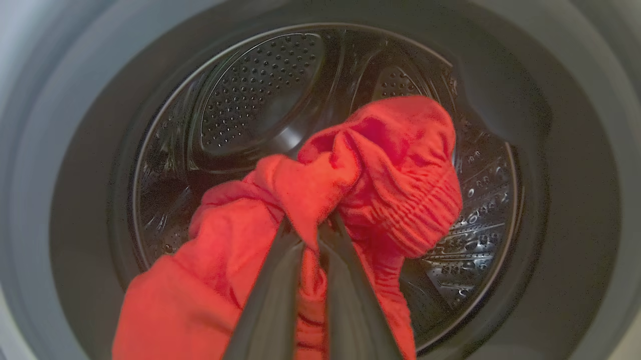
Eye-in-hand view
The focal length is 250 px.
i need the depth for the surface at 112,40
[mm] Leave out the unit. 85
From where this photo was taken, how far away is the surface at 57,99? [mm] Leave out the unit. 88
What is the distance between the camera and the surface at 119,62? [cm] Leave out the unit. 9.3
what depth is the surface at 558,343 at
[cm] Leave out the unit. 13.0
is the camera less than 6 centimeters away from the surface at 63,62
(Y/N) N.
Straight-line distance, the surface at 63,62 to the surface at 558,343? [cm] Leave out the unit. 27.0
